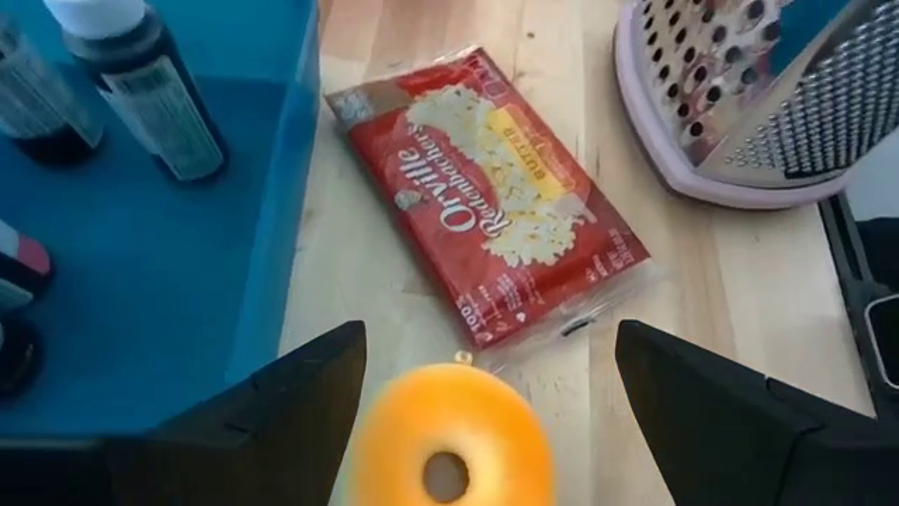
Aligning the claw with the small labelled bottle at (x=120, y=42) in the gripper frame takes 5.0 inches to the left and 2.8 inches up.
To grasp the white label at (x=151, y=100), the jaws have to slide left.
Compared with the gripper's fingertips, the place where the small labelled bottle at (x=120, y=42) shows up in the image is higher.
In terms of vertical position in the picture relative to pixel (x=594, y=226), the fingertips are further down.
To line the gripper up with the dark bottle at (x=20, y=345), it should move 7.1 inches to the left and 1.5 inches down.
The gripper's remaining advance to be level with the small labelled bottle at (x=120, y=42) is 3.0 inches.
